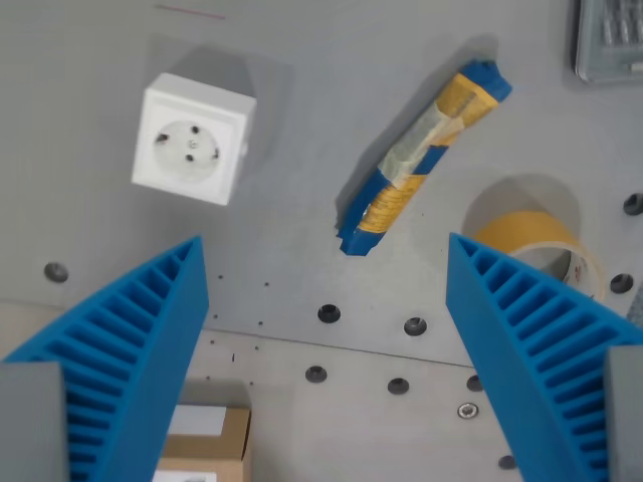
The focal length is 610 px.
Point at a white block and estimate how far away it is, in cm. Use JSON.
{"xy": [195, 123], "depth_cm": 37.0}
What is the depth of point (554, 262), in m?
0.464
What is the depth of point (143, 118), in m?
0.370
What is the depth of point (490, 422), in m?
0.533
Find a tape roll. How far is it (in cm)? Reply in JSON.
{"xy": [523, 233], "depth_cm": 41.6}
